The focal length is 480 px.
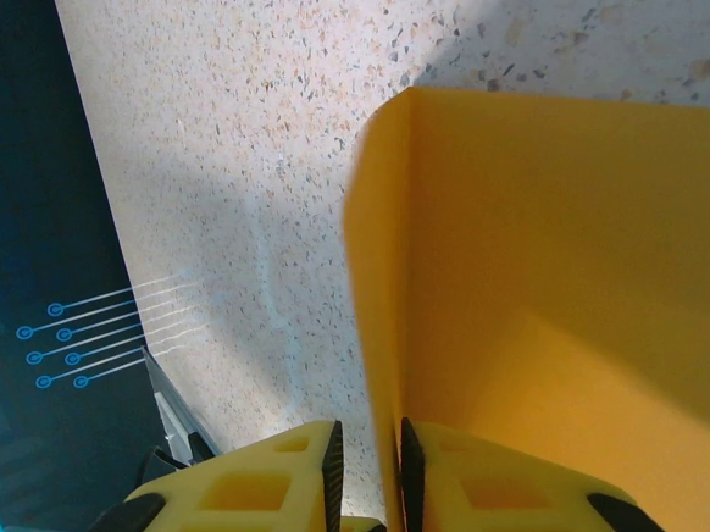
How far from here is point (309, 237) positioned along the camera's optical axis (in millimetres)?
193

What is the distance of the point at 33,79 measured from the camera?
0.55 metres

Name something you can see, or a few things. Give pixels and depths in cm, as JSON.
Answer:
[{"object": "paper", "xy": [559, 275], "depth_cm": 10.2}]

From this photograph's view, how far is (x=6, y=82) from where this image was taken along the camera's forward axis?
0.54 metres

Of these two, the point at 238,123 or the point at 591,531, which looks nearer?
the point at 591,531

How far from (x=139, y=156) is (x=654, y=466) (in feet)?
1.31

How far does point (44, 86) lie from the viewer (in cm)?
55.8

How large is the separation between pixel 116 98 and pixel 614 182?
0.42 meters

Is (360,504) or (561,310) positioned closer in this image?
(561,310)

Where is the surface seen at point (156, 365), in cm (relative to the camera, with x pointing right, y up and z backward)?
(-26.2, -13.1, -63.3)

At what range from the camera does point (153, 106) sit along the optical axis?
32.1cm

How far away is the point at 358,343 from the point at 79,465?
697mm

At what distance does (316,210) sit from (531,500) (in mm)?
135

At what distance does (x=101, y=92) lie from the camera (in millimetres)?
441

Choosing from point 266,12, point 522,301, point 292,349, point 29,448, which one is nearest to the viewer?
point 522,301

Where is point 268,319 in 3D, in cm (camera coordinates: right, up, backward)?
(-4.5, -2.8, -25.4)

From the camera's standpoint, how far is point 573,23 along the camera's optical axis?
8.7cm

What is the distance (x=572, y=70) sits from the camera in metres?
0.09
